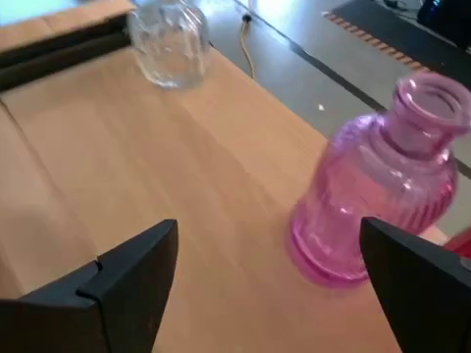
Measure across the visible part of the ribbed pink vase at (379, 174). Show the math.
True span ≈ 6.2 cm
Edges: (337, 133), (429, 224)
Span in pixels = √((429 − 337)² + (224 − 133)²) = 129 px
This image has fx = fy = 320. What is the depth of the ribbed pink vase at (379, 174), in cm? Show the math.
Distance = focal length × true span / span in pixels = 320 × 6.2 / 129 = 15.4 cm
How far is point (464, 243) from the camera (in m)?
0.155
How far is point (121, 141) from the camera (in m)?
0.255
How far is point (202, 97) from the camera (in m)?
0.292
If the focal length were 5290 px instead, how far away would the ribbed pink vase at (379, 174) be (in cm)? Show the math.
Distance = focal length × true span / span in pixels = 5290 × 6.2 / 129 = 254.2 cm
